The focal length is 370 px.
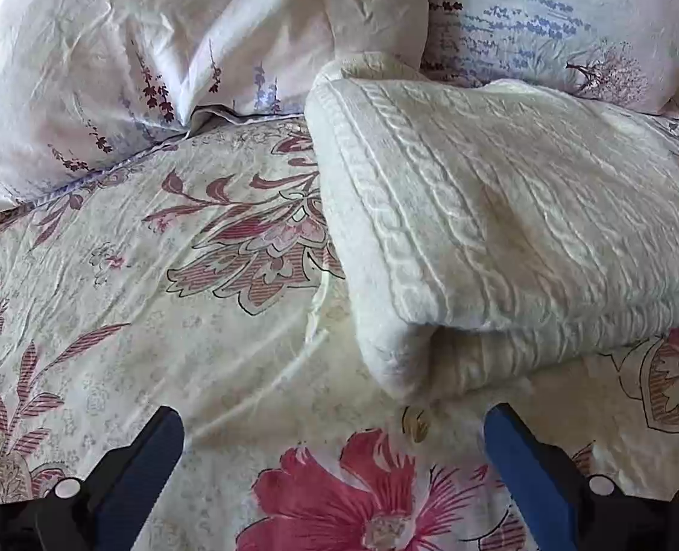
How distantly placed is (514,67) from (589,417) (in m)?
0.330

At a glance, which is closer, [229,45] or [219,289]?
[219,289]

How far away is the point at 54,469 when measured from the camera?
10.1cm

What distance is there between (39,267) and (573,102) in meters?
0.392

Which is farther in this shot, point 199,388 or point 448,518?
point 199,388

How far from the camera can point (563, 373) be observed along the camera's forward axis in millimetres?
120

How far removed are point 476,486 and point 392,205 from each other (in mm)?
94

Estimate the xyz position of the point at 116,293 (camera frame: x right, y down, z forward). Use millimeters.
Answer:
(-118, 7, 170)

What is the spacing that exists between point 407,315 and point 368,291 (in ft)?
0.059

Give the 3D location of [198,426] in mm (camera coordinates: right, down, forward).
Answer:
(-50, 52, 116)

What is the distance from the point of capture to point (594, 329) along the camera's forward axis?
113 mm

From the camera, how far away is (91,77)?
0.207m

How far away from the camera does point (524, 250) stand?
0.346 ft

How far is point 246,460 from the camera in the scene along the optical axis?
107 millimetres

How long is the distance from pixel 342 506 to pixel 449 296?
0.069 meters

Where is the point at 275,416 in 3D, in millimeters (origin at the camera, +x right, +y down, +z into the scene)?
(-22, 47, 117)

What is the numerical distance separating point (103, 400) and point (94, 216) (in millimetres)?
166

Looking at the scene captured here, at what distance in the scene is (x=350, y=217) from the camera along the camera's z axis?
0.126 meters

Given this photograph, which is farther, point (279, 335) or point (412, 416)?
point (279, 335)

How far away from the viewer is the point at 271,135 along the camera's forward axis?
27.0cm

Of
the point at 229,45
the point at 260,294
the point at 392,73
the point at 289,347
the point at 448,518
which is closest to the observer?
the point at 448,518

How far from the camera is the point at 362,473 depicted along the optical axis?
0.103 m

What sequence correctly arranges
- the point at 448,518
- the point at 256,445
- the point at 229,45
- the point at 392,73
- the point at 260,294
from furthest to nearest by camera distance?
the point at 392,73
the point at 229,45
the point at 260,294
the point at 256,445
the point at 448,518
